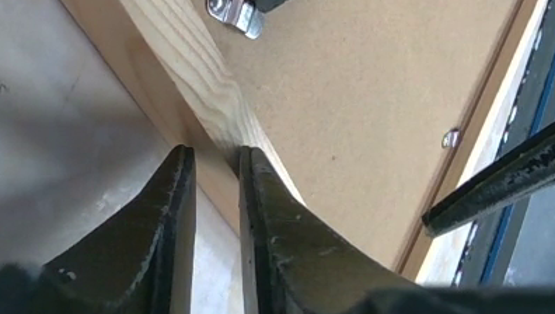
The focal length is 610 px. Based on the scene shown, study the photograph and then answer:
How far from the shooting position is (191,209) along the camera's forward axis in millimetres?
142

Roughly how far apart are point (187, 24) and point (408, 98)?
6.14 inches

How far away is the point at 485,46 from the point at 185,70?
23.9cm

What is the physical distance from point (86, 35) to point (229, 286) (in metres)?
0.104

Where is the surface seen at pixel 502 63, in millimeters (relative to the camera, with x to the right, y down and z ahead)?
(123, -52, 344)

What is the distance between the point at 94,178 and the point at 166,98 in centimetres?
2.6

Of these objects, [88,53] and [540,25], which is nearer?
[88,53]

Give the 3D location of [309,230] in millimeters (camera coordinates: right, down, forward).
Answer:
(5, 11, 98)

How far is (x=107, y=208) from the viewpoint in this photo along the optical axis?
14.6 cm

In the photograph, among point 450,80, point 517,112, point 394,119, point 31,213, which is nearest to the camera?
point 31,213

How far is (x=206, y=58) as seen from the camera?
0.130 m

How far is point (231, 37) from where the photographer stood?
0.523ft

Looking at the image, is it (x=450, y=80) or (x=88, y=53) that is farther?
(x=450, y=80)

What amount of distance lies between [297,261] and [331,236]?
13mm

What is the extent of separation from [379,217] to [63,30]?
6.84 inches

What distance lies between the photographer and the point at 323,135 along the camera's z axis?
0.210m

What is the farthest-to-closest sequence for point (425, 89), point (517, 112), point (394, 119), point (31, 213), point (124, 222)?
point (517, 112) > point (425, 89) > point (394, 119) > point (31, 213) > point (124, 222)

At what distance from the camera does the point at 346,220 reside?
0.239 metres

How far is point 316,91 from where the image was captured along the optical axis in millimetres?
199

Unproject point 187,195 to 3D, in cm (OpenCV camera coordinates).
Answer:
(-2.0, 0.8, 13.1)

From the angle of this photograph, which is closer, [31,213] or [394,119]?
[31,213]

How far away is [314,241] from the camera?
93mm

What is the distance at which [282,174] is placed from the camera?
0.555ft
